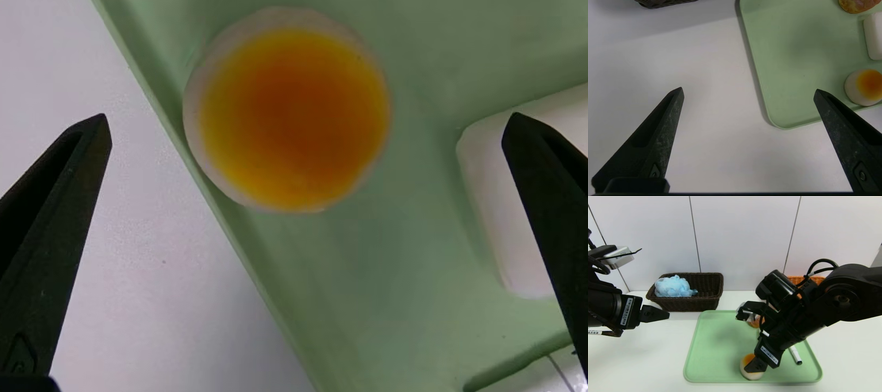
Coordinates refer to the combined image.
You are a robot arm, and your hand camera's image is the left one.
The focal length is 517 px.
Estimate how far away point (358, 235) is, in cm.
19.1
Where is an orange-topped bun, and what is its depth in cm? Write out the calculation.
Position in the image: (288, 108)
Opposite edges: (234, 198), (340, 24)
Size in the image = √((340 − 234)² + (198 − 24)²) = 204 px
Physical size ≈ 6.3 cm
Distance = focal length × physical size ÷ size in the image = 517 × 6.3 ÷ 204 = 16.0 cm
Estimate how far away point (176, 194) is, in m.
0.196
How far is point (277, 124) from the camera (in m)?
0.150
